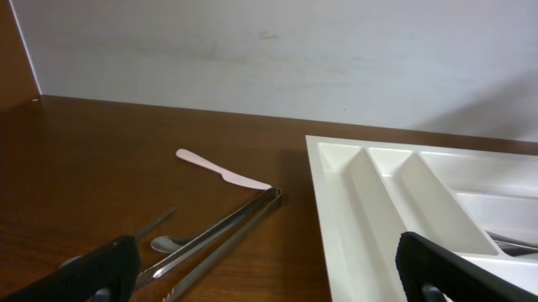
### Must the end effector translate rightward to align with the metal utensil handle at (181, 286)? (Y/N)
N

### Which way, up or down in its own camera frame, should the end effector shift to point directly at the metal utensil handle at (181, 286)?
Shift down.

